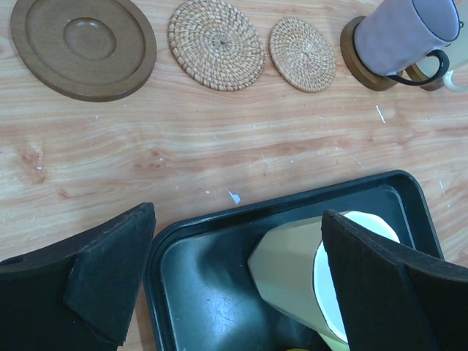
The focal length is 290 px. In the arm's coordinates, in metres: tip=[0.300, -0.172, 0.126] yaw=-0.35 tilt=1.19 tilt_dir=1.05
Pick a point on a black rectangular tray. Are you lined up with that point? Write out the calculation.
Black rectangular tray: at (207, 306)
Spot straight below the gripper: (191, 229)
Gap right in the image ≈ 0.024 m
Gap up in the image ≈ -0.062 m
Image right, in the arm's axes = (cos(yaw), sin(yaw)) = (cos(-0.35), sin(-0.35)) = (0.939, -0.343)
Image up, in the arm's axes = (-sin(yaw), cos(yaw)) = (0.343, 0.939)
Move = gap right × image right + gap up × image up = 0.024 × (0.939, -0.343) + (-0.062) × (0.343, 0.939) = (0.001, -0.066) m
Target = tip + move = (0.300, -0.172) + (0.001, -0.066) = (0.301, -0.238) m
Length of the move = √(0.001² + (-0.066)²) = 0.066 m
Lined up (within 0.02 m)? 0.066 ≥ 0.02, so no
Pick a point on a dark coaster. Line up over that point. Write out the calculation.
Dark coaster: at (90, 49)
Spot straight below the gripper: (191, 229)
Gap right in the image ≈ -0.099 m
Gap up in the image ≈ 0.147 m
Image right, in the arm's axes = (cos(yaw), sin(yaw)) = (cos(-0.35), sin(-0.35)) = (0.939, -0.343)
Image up, in the arm's axes = (-sin(yaw), cos(yaw)) = (0.343, 0.939)
Move = gap right × image right + gap up × image up = -0.099 × (0.939, -0.343) + 0.147 × (0.343, 0.939) = (-0.043, 0.172) m
Target = tip + move = (0.300, -0.172) + (-0.043, 0.172) = (0.257, 0.000) m
Length of the move = √((-0.043)² + 0.172²) = 0.177 m
Lined up to begin with (within 0.02 m)? 0.177 ≥ 0.02, so no
